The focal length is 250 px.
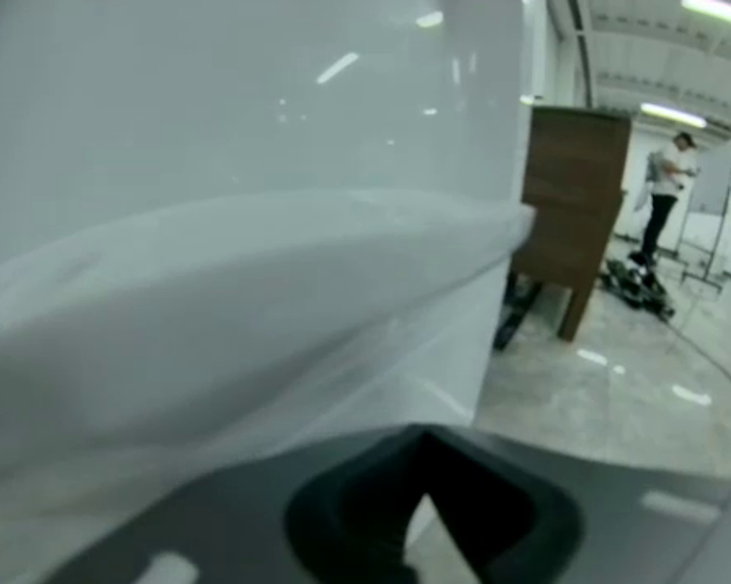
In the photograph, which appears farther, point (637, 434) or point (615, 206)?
point (615, 206)

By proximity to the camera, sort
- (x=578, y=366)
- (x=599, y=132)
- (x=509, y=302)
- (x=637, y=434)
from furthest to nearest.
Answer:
(x=509, y=302) → (x=578, y=366) → (x=599, y=132) → (x=637, y=434)

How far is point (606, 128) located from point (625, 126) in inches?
2.23

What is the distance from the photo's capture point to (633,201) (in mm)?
2991

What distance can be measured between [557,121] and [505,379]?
770 mm

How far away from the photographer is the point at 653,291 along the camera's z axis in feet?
2.584

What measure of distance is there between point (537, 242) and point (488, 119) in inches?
28.45

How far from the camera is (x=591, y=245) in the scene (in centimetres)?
53.0

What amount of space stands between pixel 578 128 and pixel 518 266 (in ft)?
1.585

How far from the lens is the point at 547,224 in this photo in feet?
2.025

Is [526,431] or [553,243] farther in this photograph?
[553,243]

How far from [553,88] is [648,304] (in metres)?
2.698

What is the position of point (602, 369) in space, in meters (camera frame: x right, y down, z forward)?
(0.720, 0.242, 0.515)

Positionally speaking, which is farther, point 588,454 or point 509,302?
point 509,302

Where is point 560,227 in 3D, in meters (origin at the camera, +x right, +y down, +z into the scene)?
(0.581, -0.209, 0.588)

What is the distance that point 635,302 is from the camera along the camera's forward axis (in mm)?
834

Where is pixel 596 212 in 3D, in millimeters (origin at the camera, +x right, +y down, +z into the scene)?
(644, -244, 494)

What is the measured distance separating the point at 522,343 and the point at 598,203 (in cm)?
50.1

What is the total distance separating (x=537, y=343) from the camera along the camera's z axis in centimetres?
67.5

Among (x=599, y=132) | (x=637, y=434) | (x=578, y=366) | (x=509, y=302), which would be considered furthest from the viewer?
(x=509, y=302)

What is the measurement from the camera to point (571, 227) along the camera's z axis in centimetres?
56.2

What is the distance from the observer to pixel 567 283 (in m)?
0.618

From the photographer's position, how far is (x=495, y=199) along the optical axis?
0.133 meters
